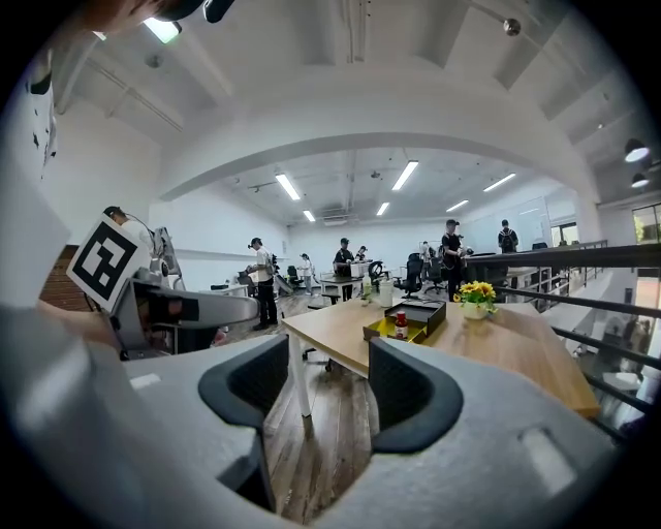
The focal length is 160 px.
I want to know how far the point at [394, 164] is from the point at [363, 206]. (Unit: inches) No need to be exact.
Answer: About 90 in
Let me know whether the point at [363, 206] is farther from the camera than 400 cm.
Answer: Yes
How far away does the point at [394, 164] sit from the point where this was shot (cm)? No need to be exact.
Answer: About 355 cm
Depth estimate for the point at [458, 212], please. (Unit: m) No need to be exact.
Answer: About 5.19 m
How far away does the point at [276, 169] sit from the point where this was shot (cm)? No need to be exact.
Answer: About 308 cm
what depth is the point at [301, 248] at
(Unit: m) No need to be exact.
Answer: About 6.05 m
